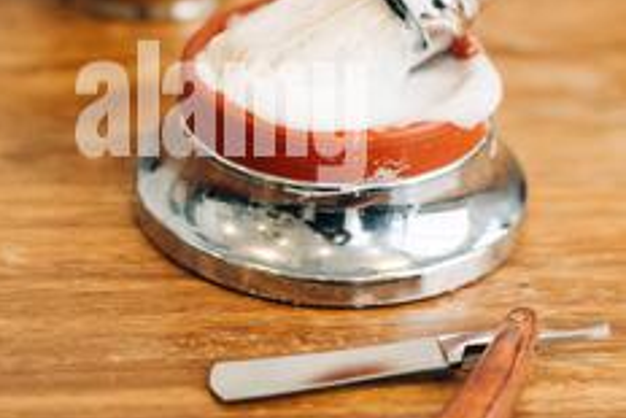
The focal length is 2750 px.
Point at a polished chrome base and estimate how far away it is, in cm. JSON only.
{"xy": [333, 227], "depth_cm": 69.2}
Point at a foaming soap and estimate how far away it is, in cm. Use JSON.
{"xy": [341, 66], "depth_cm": 70.3}
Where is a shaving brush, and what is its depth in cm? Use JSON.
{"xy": [381, 36], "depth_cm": 71.1}
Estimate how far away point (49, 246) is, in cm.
71.1
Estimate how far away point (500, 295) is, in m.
0.699
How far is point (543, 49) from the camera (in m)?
0.827
